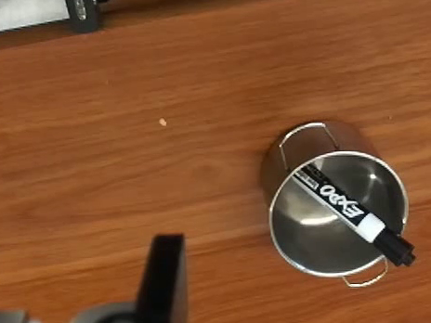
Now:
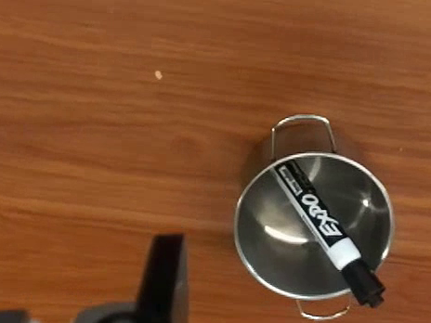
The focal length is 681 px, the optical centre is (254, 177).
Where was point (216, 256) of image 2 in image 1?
[258, 255]
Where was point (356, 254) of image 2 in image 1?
[381, 225]
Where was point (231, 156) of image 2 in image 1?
[246, 169]
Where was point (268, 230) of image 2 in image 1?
[301, 221]
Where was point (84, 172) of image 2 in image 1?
[125, 221]
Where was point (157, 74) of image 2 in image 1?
[161, 122]
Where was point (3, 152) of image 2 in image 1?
[49, 227]
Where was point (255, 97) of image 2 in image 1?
[252, 114]
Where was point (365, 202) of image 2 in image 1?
[372, 176]
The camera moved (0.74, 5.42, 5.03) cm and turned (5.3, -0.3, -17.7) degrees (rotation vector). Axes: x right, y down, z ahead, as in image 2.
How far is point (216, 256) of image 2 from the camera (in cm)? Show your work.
In image 1: (258, 255)
Lens distortion: small
With the camera's turn undone = (258, 255) rotated by (-5.3, 0.3, 17.7) degrees = (228, 317)
Shift in y = 317 - 256 = 61 px
Pixels from centre = 317 - 177 = 140 px
Depth = (focal length * move down - pixels from centre * move ahead) / shift = (681 * 5.42 - 140 * 5.03) / 61 = (3691.02 - 704.2) / 61 = 2986.82 / 61 = 49.0 cm
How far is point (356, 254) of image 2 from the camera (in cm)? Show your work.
In image 1: (381, 225)
Lens distortion: small
With the camera's turn undone = (381, 225) rotated by (-5.3, 0.3, 17.7) degrees = (356, 326)
Shift in y = 326 - 254 = 72 px
Pixels from centre = 326 - 177 = 149 px
Depth = (focal length * move down - pixels from centre * move ahead) / shift = (681 * 5.42 - 149 * 5.03) / 72 = (3691.02 - 749.47) / 72 = 2941.55 / 72 = 40.9 cm
